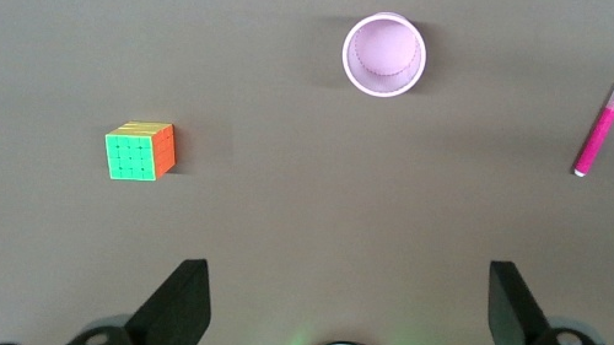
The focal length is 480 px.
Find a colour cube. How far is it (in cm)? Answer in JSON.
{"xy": [139, 149], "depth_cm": 59.3}
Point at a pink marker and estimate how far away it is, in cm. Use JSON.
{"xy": [601, 130], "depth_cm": 62.2}
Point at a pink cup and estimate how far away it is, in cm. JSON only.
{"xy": [384, 55], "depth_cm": 60.5}
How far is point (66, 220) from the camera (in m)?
0.69
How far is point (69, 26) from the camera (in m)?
0.61
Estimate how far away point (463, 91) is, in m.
0.62
